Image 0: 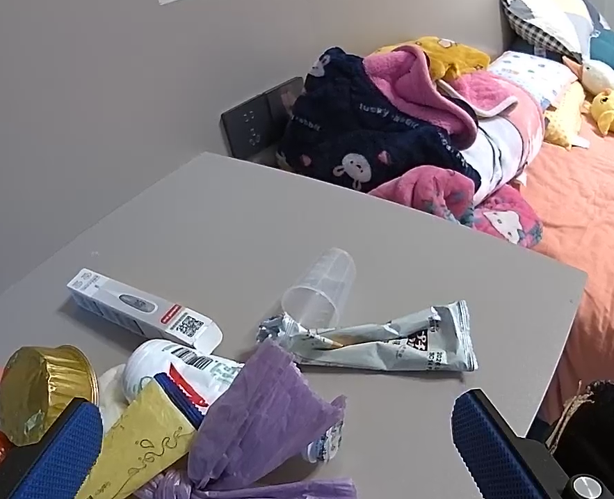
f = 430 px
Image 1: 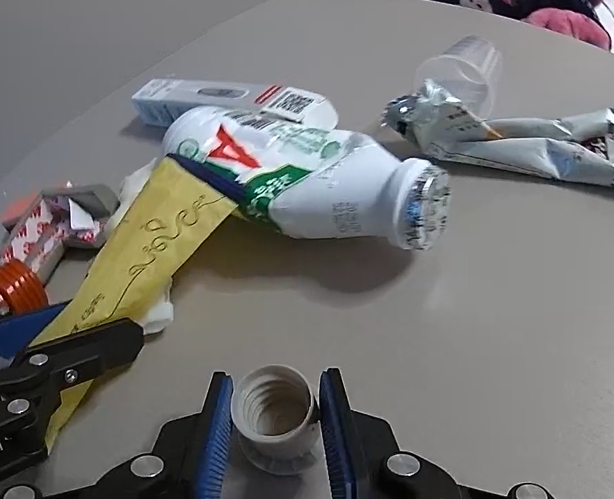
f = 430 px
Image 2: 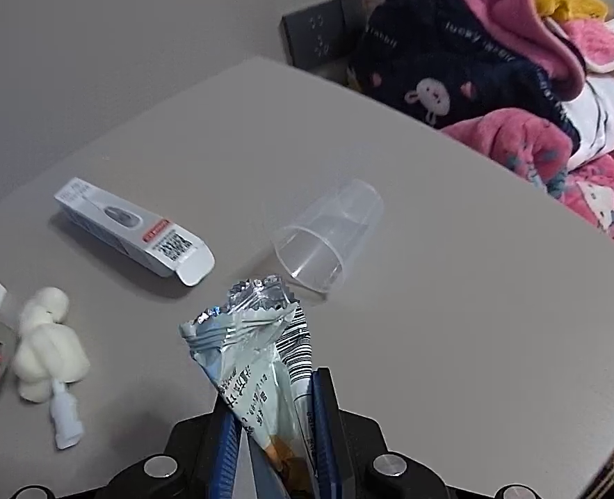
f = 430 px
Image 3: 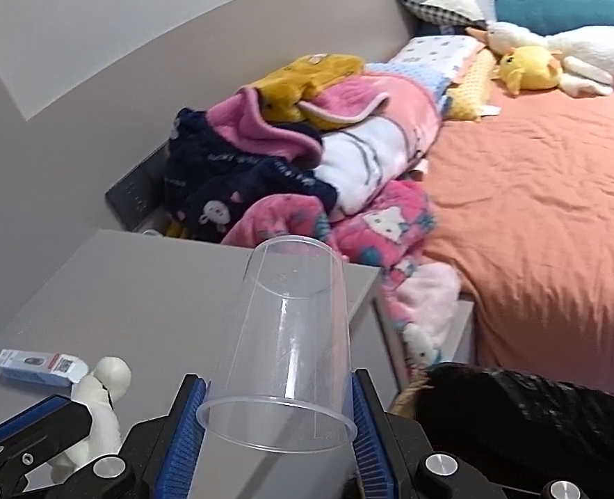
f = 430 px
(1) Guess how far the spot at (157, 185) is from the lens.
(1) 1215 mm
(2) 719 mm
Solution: (2)
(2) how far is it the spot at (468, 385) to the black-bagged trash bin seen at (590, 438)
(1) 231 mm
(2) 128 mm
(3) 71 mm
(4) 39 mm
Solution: (2)
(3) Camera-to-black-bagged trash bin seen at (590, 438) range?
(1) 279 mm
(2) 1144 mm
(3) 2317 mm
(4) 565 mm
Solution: (1)
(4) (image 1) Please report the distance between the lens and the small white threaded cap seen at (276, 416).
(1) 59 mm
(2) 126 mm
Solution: (2)
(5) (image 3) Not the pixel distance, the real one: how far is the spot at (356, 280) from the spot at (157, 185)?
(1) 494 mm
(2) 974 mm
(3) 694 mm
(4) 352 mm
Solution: (1)
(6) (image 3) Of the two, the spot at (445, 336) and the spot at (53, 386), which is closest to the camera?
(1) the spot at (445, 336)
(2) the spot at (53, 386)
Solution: (2)
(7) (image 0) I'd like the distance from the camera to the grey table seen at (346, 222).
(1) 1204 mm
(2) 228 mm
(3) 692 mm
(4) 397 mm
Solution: (4)
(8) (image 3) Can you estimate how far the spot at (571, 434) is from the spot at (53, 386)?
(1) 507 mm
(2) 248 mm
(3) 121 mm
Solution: (1)
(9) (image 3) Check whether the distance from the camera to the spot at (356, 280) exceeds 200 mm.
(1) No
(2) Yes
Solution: (2)
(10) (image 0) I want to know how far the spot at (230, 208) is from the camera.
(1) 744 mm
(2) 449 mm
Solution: (2)
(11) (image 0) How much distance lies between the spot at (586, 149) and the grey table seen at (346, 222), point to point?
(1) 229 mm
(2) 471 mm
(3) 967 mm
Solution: (3)
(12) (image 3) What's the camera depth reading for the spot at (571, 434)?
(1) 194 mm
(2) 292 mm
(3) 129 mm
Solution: (2)
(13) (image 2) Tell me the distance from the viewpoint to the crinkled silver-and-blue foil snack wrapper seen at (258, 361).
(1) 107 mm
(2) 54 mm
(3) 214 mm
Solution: (1)
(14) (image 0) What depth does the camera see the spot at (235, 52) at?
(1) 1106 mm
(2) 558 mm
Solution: (2)
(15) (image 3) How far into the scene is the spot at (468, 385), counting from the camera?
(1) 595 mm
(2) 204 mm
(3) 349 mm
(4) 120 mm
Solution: (3)
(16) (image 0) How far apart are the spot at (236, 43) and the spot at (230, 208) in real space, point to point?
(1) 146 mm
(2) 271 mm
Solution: (2)
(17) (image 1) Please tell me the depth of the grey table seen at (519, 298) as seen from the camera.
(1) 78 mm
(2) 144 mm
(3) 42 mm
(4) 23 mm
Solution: (2)
